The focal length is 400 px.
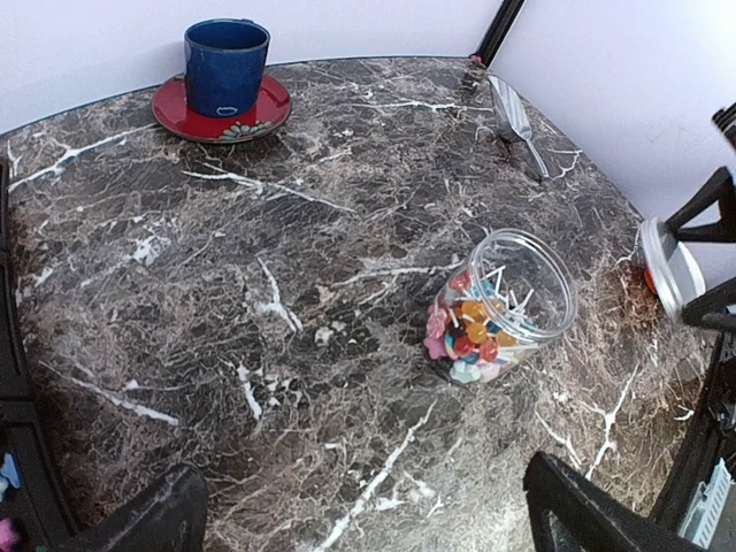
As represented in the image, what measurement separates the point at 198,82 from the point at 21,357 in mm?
298

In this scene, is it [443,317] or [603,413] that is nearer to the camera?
[443,317]

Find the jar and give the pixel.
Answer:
(506, 305)

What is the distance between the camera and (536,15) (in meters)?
0.634

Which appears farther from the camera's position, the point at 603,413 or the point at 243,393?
the point at 603,413

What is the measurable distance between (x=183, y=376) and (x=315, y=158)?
0.256 m

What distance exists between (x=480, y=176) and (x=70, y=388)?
47.3 centimetres

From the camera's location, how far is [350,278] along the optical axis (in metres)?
0.327

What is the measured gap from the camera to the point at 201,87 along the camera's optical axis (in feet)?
1.139

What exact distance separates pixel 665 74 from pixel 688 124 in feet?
0.322

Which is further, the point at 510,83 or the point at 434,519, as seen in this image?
the point at 510,83

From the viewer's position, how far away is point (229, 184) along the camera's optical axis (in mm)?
347

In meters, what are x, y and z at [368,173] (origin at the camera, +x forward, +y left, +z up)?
(0.407, -0.011, 0.110)

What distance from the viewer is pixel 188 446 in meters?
0.221

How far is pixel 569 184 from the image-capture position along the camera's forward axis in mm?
530

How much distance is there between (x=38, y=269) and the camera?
0.813 ft

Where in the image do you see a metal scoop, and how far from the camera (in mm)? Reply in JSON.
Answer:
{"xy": [514, 115], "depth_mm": 508}

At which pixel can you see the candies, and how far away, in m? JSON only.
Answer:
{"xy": [472, 334], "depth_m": 0.260}

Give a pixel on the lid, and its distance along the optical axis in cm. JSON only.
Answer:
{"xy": [671, 267], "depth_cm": 20.8}

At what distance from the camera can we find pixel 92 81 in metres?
0.363

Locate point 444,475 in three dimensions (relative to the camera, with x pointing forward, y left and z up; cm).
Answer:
(25.5, -6.2, -14.2)
